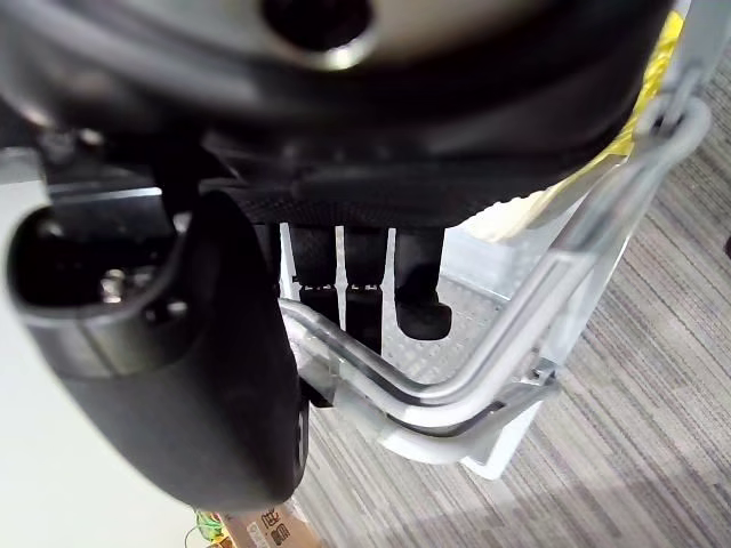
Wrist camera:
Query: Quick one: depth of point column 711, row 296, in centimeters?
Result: It's about 59 centimeters away.
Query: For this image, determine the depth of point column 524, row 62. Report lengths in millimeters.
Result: About 41 millimeters.
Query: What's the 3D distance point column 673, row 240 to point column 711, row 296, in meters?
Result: That's roughly 0.11 meters.
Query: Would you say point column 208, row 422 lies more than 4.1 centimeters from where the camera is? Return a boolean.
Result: True
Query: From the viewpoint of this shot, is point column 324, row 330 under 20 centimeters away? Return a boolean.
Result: True
